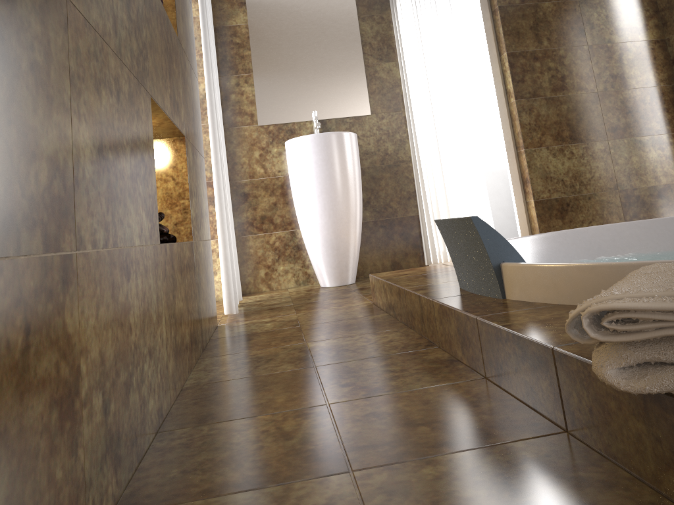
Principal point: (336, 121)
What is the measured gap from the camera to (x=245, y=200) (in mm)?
3689

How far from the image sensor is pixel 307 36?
3.95 m

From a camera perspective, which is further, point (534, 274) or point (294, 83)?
point (294, 83)

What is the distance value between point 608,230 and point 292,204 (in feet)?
6.30

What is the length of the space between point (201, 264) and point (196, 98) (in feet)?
2.42

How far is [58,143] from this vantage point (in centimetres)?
72

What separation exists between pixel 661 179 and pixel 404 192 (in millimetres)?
1875

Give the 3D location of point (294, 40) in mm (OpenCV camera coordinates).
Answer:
(-293, -562, 3929)

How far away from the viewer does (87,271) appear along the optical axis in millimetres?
779

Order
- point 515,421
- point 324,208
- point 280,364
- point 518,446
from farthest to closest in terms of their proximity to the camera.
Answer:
point 324,208, point 280,364, point 515,421, point 518,446

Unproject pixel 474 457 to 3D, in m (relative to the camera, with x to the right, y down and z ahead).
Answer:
(0.20, 0.48, 0.81)

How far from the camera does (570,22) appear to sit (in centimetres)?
421

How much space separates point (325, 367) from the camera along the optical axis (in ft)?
4.73

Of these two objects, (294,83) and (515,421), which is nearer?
(515,421)

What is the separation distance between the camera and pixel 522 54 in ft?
13.5

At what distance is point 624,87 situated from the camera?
4.17 metres

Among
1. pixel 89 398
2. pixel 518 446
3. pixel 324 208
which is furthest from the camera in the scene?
pixel 324 208

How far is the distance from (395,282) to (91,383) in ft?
4.71

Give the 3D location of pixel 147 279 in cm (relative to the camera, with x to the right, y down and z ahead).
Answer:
(-38, 32, 115)

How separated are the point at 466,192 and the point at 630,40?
176 cm

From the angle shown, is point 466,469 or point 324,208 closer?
point 466,469

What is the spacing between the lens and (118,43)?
110 cm

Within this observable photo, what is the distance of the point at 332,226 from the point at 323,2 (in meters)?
1.61
